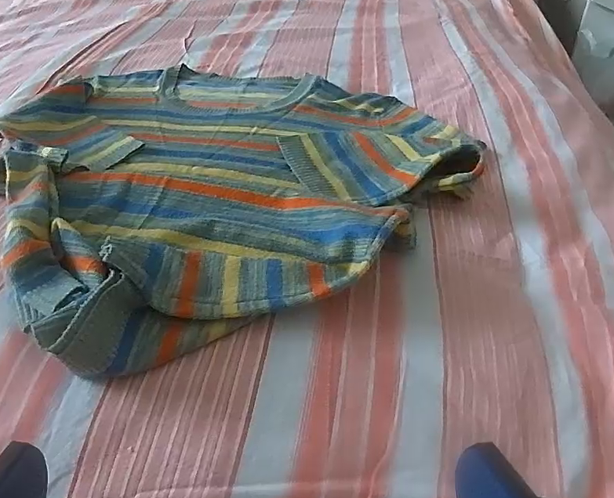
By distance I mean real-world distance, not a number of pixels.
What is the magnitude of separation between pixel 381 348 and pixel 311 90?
13.10 inches

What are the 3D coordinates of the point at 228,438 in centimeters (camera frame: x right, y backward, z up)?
(-3.7, -22.2, -9.3)

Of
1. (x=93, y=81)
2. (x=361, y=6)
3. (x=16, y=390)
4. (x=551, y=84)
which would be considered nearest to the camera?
(x=16, y=390)

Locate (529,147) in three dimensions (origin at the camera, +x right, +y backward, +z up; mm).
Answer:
(241, -475, 113)

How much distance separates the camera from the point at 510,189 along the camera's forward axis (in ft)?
1.377

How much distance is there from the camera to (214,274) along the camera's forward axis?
0.926 ft

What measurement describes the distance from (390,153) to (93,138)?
27.1 centimetres

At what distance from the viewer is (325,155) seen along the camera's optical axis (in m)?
0.416

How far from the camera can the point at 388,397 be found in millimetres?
249

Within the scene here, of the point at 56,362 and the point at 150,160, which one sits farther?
the point at 150,160

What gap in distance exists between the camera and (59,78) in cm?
51.8

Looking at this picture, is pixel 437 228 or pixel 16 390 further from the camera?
pixel 437 228

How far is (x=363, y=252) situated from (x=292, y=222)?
6.1cm

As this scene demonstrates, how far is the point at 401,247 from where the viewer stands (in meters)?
0.343

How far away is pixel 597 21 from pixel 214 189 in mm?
1564

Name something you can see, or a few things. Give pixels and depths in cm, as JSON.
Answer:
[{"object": "pink-striped bedspread", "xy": [399, 474], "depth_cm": 21.9}]

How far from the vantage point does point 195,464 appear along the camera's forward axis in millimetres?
210

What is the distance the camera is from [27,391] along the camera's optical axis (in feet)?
0.738
